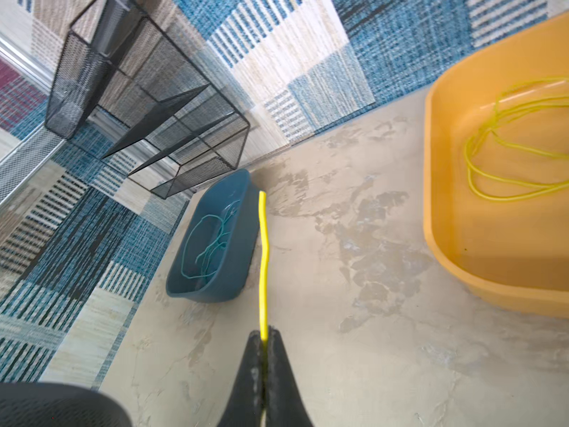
What's the camera depth reading for the spot at x=538, y=118?
=> 26.2 cm.
How far is the spot at x=42, y=229 from where the picture was taken?
=> 52.5 cm.
Checking: how far is the spot at x=352, y=383 from my camera right now?
=> 23.6 cm.
Give an estimate of the distance between the spot at x=43, y=389 and the spot at x=182, y=136.
=> 58.7 cm.
depth from camera for the spot at x=543, y=320
=> 19.0 cm.
Please tell me whether the spot at x=43, y=389 or the spot at x=182, y=136 is farther from the camera.
=> The spot at x=182, y=136.
The spot at x=543, y=320 and the spot at x=352, y=383: distance?
=> 15.2 cm.
